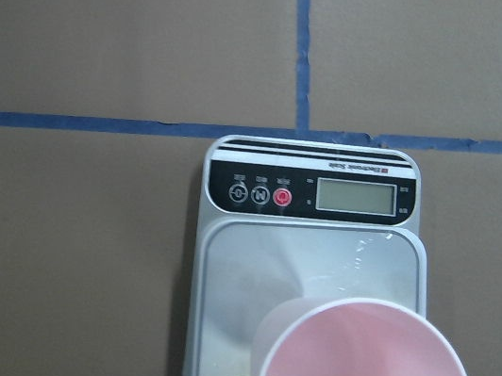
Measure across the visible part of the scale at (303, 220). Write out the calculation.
Real span ≈ 14.8 cm
Edge pixels: (194, 264), (426, 284)
Span in pixels = sqrt((426 - 194)^2 + (284 - 264)^2) = 233 px
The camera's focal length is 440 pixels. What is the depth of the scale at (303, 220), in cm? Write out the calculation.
Distance = focal length * real span / span in pixels = 440 * 14.8 / 233 = 27.9 cm
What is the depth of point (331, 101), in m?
0.322
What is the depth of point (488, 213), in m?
0.327
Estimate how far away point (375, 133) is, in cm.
32.3
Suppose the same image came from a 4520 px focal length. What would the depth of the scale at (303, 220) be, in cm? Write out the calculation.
Distance = focal length * real span / span in pixels = 4520 * 14.8 / 233 = 287.1 cm
